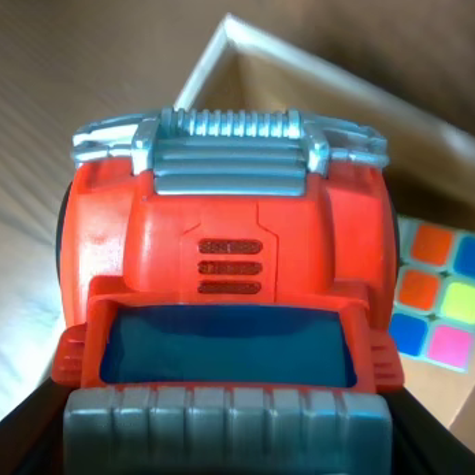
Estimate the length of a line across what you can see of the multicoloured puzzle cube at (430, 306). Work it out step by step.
Real size: about 5.6 cm
Edges: (417, 359), (451, 229)
Size in the image = sqrt((451 - 417)^2 + (359 - 229)^2) = 134 px
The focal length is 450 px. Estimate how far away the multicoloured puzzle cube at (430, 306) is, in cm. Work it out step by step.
Depth = focal length * real size / size in the image = 450 * 5.6 / 134 = 18.8 cm
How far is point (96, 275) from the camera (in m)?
0.083
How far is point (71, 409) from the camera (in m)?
0.063
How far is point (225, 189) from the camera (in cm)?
7.9
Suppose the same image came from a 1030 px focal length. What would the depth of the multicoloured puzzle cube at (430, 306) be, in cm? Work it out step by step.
Depth = focal length * real size / size in the image = 1030 * 5.6 / 134 = 43.0 cm
